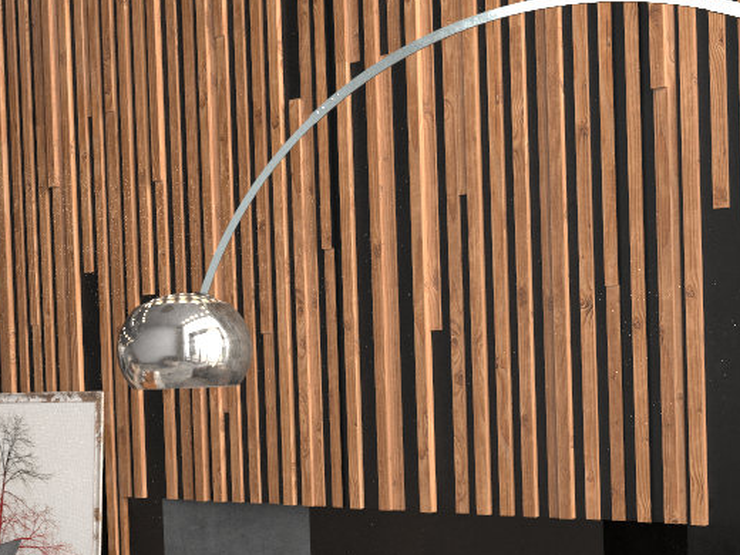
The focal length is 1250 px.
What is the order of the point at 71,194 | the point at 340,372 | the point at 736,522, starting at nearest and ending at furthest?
the point at 736,522
the point at 340,372
the point at 71,194

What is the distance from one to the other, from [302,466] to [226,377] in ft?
6.12

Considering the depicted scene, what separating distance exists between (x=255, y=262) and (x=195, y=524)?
1.14m

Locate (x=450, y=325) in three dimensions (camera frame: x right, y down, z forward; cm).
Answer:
(27, 17, 435)

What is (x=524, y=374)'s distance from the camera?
4172 millimetres

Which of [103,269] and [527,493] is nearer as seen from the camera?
[527,493]

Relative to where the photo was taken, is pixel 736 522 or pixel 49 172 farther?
pixel 49 172

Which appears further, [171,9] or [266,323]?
[171,9]

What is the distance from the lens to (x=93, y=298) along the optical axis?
5.24 metres

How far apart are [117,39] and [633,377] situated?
2.59 meters

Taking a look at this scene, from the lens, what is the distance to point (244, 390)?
15.8ft

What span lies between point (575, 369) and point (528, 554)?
2.98 ft

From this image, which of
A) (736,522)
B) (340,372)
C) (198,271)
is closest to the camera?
(736,522)

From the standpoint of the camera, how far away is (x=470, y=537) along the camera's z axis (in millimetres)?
4773

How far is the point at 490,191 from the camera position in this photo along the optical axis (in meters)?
4.30

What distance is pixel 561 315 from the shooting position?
162 inches

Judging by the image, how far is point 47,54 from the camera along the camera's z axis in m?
5.37

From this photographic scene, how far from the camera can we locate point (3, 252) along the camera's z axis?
5500mm

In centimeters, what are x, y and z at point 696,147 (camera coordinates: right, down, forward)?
(97, -38, 392)

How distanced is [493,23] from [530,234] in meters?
0.71

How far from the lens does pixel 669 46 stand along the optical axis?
3993mm

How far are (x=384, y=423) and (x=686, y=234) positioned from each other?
4.00 feet

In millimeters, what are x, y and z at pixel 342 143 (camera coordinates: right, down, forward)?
(-105, -481, 4579)
